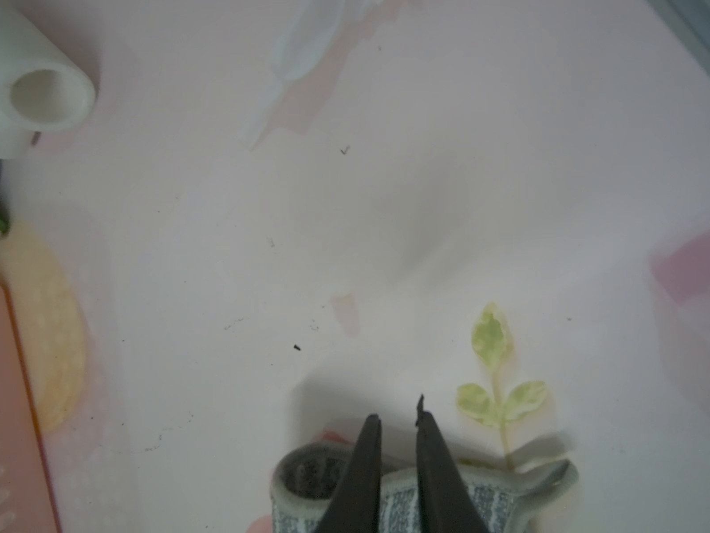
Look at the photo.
[request] Left of the end effector or right of it, where's the square dishcloth seen at (495,503)?
A: right B: left
[reply] A
[request] Homework: in the wrist camera image, how far above or below the gripper axis is the square dishcloth seen at (495,503)?
A: 6 cm up B: 6 cm down
[reply] B
[request] In this picture, how far from the camera is the square dishcloth seen at (495,503)?
A: 14 cm B: 28 cm
[reply] A
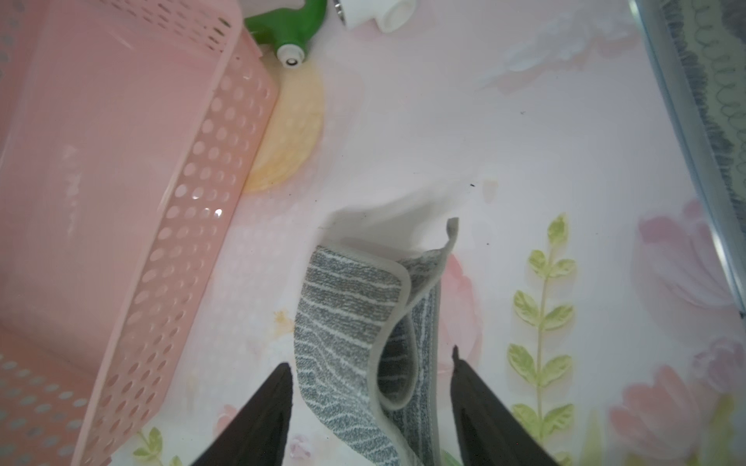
[request] Left of the end effector or right of it, where's the green fitting seen at (290,28)?
A: right B: left
[reply] B
[request] Homework: in the wrist camera image, how far above or below the gripper axis is the green fitting seen at (290,28)?
A: 13 cm up B: 13 cm down
[reply] A
[request] In this picture, how far from the camera is the green fitting seen at (290,28)?
A: 22 cm B: 13 cm
[reply] A
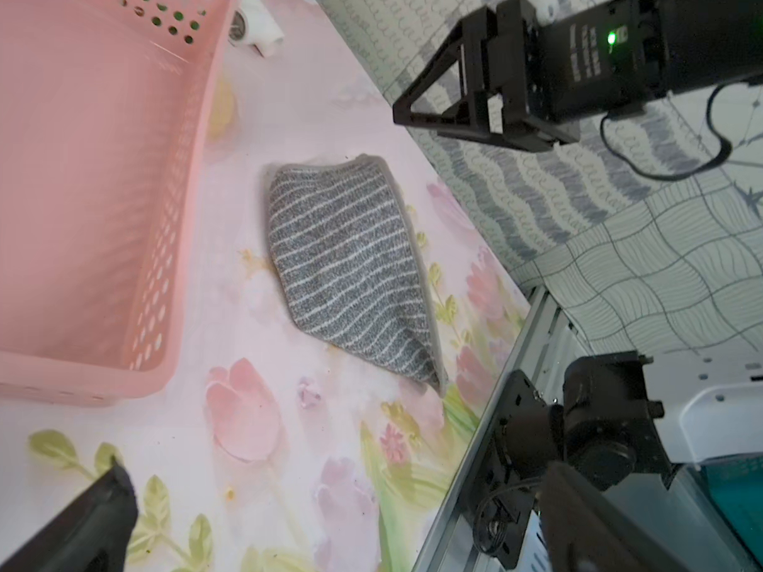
[request] In this picture, how far from the camera is the dishcloth seen at (344,262)?
A: 40 cm B: 61 cm
[reply] A
